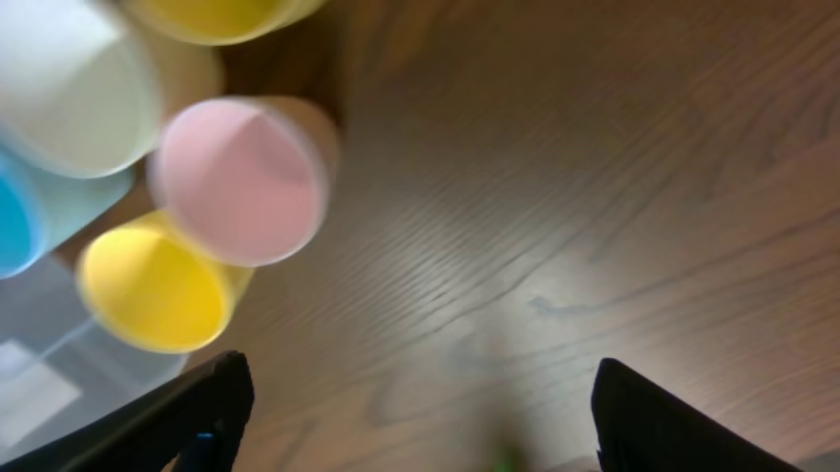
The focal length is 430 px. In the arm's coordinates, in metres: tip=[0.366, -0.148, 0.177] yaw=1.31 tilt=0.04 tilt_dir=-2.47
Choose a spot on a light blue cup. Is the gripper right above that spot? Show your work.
Light blue cup: at (50, 203)
Spot straight below the gripper: (428, 173)
Gap right in the image ≈ -0.181 m
Gap up in the image ≈ 0.002 m
Image right, in the arm's axes = (cos(yaw), sin(yaw)) = (cos(1.31), sin(1.31)) = (0.258, 0.966)
Image up, in the arm's axes = (-sin(yaw), cos(yaw)) = (-0.966, 0.258)
Move = gap right × image right + gap up × image up = -0.181 × (0.258, 0.966) + 0.002 × (-0.966, 0.258) = (-0.049, -0.174) m
Target = tip + move = (0.366, -0.148) + (-0.049, -0.174) = (0.317, -0.322) m
Distance to move = √((-0.049)² + (-0.174)²) = 0.181 m
Lined up (within 0.02 m)? 0.181 ≥ 0.02, so no
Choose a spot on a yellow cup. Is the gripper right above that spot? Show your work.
Yellow cup: at (162, 294)
Spot straight below the gripper: (428, 173)
Gap right in the image ≈ -0.143 m
Gap up in the image ≈ -0.051 m
Image right, in the arm's axes = (cos(yaw), sin(yaw)) = (cos(1.31), sin(1.31)) = (0.258, 0.966)
Image up, in the arm's axes = (-sin(yaw), cos(yaw)) = (-0.966, 0.258)
Move = gap right × image right + gap up × image up = -0.143 × (0.258, 0.966) + (-0.051) × (-0.966, 0.258) = (0.012, -0.151) m
Target = tip + move = (0.366, -0.148) + (0.012, -0.151) = (0.378, -0.299) m
Distance to move = √(0.012² + (-0.151)²) = 0.151 m
Lined up (within 0.02 m)? 0.151 ≥ 0.02, so no
